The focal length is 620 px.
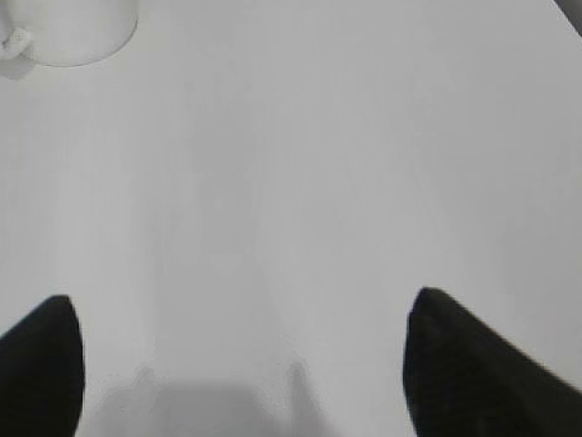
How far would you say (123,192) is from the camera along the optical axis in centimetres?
33.2

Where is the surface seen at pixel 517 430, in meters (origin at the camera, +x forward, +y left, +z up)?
(0.082, -0.029, -0.027)

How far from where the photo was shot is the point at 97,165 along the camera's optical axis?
342mm

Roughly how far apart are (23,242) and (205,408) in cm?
12.9

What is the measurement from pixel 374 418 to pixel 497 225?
123mm

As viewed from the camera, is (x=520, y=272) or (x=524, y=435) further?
(x=520, y=272)

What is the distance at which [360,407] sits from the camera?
0.272m

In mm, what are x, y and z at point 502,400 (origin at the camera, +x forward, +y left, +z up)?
(85, -28, -24)

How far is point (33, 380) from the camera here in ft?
0.307

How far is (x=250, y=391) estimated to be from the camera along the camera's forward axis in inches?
10.75

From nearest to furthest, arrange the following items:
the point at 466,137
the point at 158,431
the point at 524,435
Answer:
the point at 524,435 → the point at 158,431 → the point at 466,137

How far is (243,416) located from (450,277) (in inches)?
4.74

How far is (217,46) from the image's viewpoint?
403 millimetres

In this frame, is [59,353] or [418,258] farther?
[418,258]

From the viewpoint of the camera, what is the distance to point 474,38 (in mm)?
414

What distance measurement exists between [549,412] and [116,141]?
311mm

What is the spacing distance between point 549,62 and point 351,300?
216 mm

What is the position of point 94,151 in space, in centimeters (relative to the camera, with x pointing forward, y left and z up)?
(34.8, 11.1, 3.8)

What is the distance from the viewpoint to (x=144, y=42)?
15.84 inches

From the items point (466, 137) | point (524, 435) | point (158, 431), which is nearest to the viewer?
point (524, 435)

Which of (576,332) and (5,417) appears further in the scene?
(576,332)

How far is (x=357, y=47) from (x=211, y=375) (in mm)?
235

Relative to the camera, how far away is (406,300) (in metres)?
0.302
